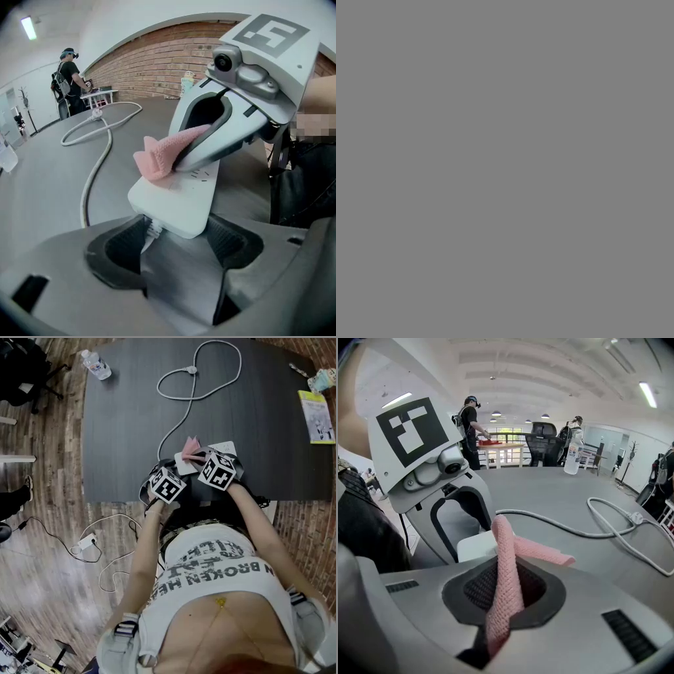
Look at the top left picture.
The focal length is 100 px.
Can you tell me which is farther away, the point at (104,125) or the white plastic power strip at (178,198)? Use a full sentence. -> Of the two, the point at (104,125) and the white plastic power strip at (178,198), the farther is the point at (104,125).
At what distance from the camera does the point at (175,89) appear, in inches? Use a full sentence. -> The range from the camera to the point at (175,89) is 31.3 in.
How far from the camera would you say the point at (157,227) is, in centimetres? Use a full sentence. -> The camera is separated from the point at (157,227) by 8.9 cm.
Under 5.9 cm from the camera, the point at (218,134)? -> no
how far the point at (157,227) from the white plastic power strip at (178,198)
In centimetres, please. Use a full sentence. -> The actual distance between the point at (157,227) and the white plastic power strip at (178,198) is close to 3.6 cm.
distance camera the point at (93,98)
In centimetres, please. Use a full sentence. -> In this image, the depth of the point at (93,98) is roughly 121.2 cm.
